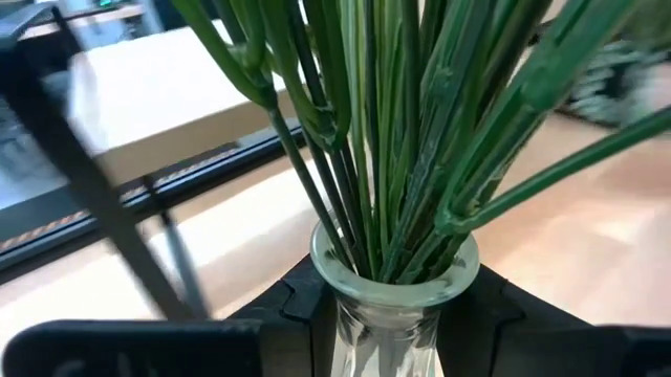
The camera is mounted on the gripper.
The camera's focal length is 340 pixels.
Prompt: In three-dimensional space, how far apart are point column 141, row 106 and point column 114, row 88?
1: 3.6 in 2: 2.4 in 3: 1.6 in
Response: 3: 1.6 in

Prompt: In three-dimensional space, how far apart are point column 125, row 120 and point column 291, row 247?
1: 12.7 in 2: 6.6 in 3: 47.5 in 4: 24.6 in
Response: 2: 6.6 in

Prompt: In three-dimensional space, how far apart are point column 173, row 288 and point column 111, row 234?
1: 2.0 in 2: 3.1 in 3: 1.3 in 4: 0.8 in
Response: 3: 1.3 in

